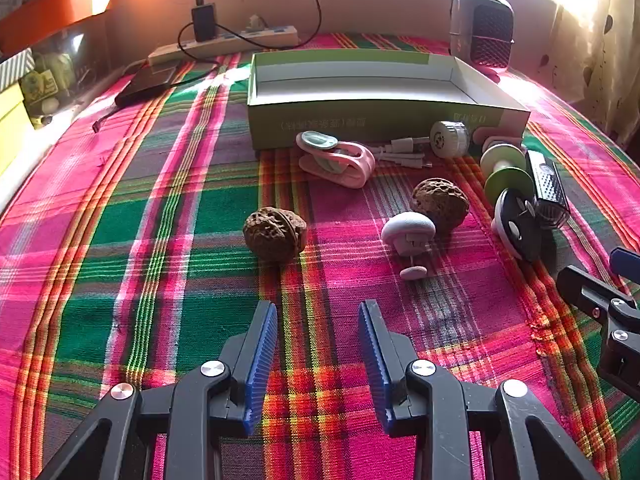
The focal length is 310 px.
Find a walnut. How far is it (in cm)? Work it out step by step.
Position in the image: (274, 233)
Edges: (243, 231), (305, 237)
Size in pixels = sqrt((305 - 243)**2 + (237 - 231)**2) = 62 px
Real size ~ 2.8 cm
Depth = focal length * real size / size in pixels = 310 * 2.8 / 62 = 14.0 cm
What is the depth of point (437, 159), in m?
0.206
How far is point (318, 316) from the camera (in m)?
0.128
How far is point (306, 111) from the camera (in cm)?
19.2
